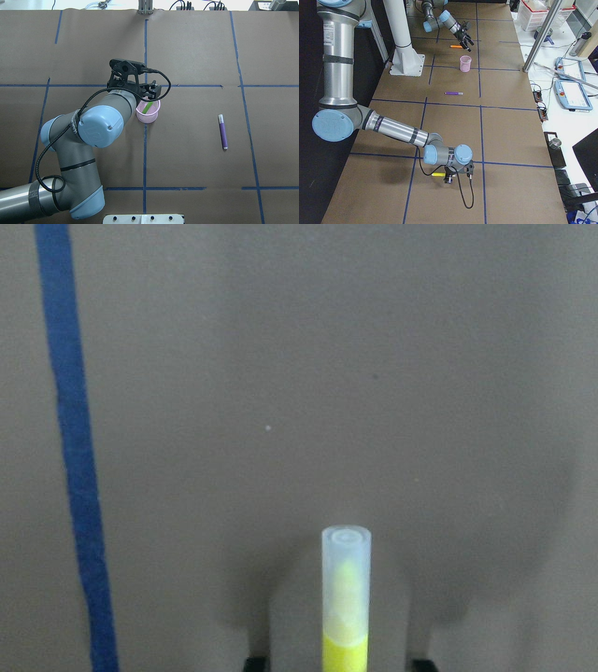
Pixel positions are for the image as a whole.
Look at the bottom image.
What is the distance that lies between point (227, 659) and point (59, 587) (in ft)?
0.208

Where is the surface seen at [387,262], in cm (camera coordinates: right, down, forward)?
(2.5, -5.3, 12.4)

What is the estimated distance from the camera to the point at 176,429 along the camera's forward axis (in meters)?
0.135

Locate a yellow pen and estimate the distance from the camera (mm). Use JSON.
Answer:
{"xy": [346, 612], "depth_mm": 144}

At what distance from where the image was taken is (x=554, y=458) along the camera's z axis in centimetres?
13.9

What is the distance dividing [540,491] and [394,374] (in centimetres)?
6.3

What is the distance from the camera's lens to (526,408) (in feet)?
0.443

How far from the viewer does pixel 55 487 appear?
0.140m

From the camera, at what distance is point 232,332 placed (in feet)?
0.420

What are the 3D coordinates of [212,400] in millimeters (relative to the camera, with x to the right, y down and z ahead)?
(-27, -14, 133)

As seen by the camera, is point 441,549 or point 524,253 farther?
point 441,549

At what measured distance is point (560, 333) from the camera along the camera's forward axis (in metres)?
0.129

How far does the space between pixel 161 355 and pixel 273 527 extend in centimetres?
6.5

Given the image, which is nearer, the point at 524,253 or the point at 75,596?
the point at 524,253

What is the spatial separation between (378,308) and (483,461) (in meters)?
0.059

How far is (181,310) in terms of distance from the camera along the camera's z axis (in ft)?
0.415

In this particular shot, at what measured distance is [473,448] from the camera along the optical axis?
13.8cm
